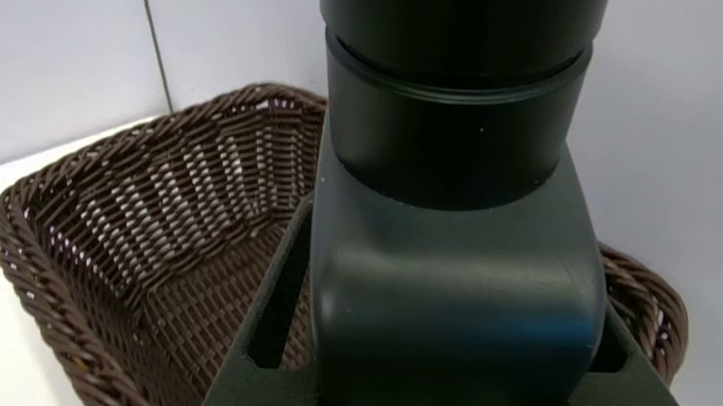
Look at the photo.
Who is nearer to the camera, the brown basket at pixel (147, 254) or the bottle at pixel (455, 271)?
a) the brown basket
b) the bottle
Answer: b
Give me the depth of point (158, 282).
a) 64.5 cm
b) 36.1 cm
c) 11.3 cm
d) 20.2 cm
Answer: b
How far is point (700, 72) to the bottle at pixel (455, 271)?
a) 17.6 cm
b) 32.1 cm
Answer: a
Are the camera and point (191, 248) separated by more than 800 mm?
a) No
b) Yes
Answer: a
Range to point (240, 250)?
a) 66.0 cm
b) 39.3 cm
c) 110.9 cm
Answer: b
